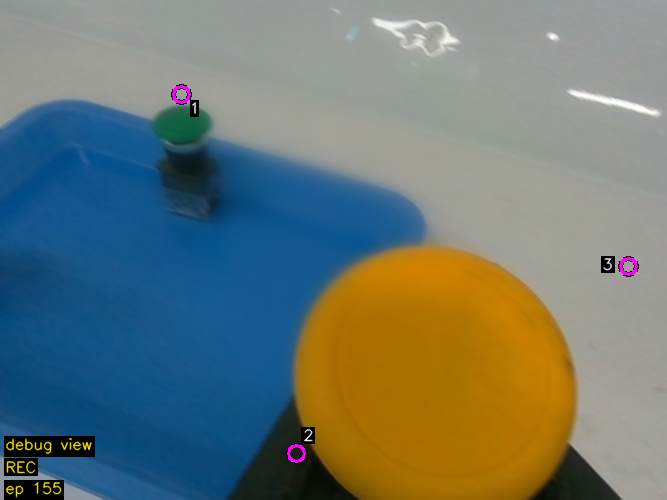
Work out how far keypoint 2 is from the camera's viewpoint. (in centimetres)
7.2 centimetres

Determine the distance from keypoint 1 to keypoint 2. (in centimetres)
52.6 centimetres

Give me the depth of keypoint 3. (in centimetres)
42.4 centimetres

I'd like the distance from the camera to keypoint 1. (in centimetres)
54.8 centimetres

